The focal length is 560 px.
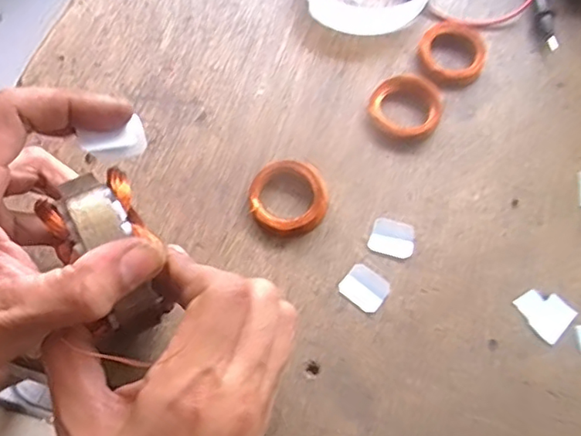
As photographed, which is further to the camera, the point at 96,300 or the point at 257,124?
the point at 257,124

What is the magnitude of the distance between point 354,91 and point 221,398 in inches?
8.82

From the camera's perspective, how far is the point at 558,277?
0.319m

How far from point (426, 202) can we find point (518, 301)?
0.076 metres

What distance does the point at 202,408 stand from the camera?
0.210 metres

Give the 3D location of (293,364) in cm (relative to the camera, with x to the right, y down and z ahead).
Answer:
(0.1, 7.6, 29.2)

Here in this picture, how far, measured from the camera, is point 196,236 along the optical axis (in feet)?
1.053

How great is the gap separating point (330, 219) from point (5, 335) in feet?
0.592

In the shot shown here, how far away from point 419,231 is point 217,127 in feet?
0.459

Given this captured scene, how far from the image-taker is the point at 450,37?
389 mm

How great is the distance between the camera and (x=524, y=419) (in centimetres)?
28.5

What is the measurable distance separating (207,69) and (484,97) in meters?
0.184

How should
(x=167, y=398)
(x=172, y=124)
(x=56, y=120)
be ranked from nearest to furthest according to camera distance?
1. (x=167, y=398)
2. (x=56, y=120)
3. (x=172, y=124)

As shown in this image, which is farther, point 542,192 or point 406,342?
point 542,192

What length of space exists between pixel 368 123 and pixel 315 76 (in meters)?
0.050

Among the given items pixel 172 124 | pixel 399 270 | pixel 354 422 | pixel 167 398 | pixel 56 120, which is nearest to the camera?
pixel 167 398

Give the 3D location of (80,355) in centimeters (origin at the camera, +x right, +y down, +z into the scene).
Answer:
(-8.8, 5.8, 23.5)

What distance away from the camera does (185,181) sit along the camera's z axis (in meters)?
0.336

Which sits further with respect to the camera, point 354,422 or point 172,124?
point 172,124

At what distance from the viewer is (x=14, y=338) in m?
0.215

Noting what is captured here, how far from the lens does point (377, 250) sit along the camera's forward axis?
0.321 meters

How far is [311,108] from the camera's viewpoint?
36.0cm

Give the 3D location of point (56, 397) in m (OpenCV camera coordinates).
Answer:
(-0.095, 0.073, 0.228)
